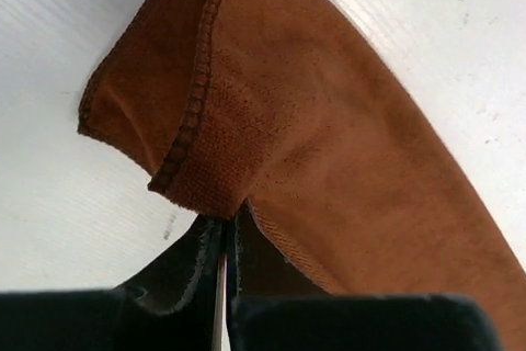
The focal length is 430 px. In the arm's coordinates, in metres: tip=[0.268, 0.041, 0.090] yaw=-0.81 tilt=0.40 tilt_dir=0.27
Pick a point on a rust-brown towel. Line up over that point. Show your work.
Rust-brown towel: pixel (336, 134)
Where the gripper would land: (206, 103)
Gap right in the image ≈ 0.069 m
Gap up in the image ≈ -0.019 m
Image right, in the arm's axes = (cos(yaw), sin(yaw)) = (cos(-0.81), sin(-0.81)) = (0.689, -0.724)
Image up, in the arm's axes = (-sin(yaw), cos(yaw)) = (0.724, 0.689)
Move = gap right × image right + gap up × image up = 0.069 × (0.689, -0.724) + (-0.019) × (0.724, 0.689) = (0.034, -0.063) m
Goal = tip + move = (0.268, 0.041) + (0.034, -0.063) = (0.302, -0.022) m
Distance to move = √(0.034² + (-0.063)²) = 0.072 m
Lined up before the move (within 0.02 m)? 0.072 ≥ 0.02, so no
